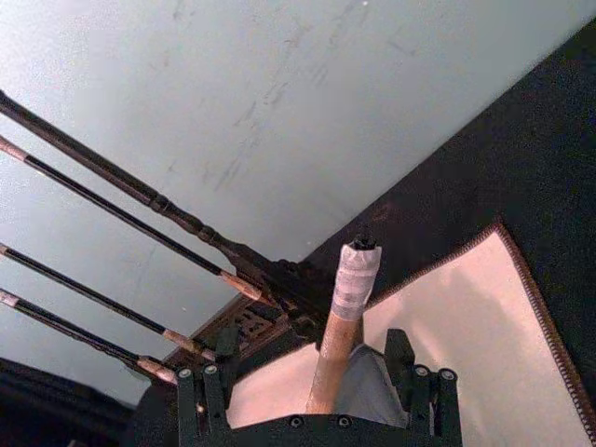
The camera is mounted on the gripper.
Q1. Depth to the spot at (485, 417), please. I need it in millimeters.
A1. ~197 mm

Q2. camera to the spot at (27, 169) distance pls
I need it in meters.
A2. ~0.495 m

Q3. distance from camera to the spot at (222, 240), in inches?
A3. ~11.1 in

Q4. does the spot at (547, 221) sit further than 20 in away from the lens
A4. No

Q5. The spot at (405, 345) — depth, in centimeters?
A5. ~15.1 cm

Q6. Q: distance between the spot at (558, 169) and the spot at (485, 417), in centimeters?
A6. ~16.9 cm

